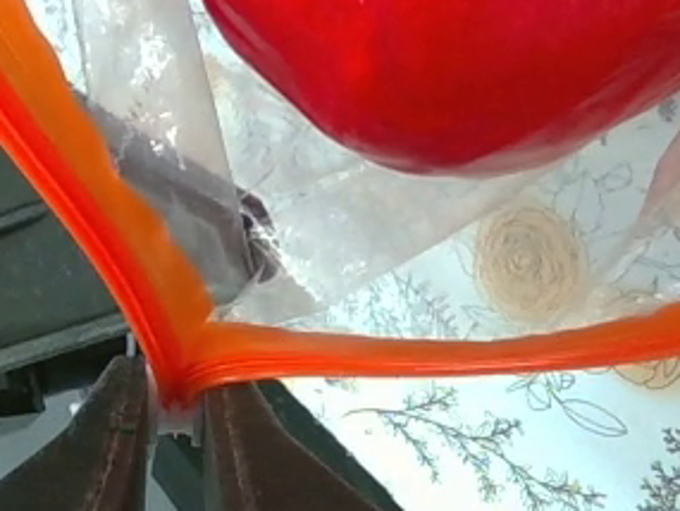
### Is the spot at pixel 273,505 further back in the scene than the spot at pixel 404,459?
A: No B: Yes
A

### Is the spot at pixel 588,402 further back in the scene than the spot at pixel 621,25?
A: No B: Yes
B

### Is the spot at pixel 631,213 further back in the scene than the spot at pixel 435,1?
A: No B: Yes
B

### So how far is the spot at pixel 435,1 from the spot at pixel 404,459?
A: 2.438 m B: 0.253 m C: 0.538 m D: 1.145 m
B

### Would you say the spot at pixel 39,505 sits under 0.1 m away from the camera?
A: No B: Yes
B

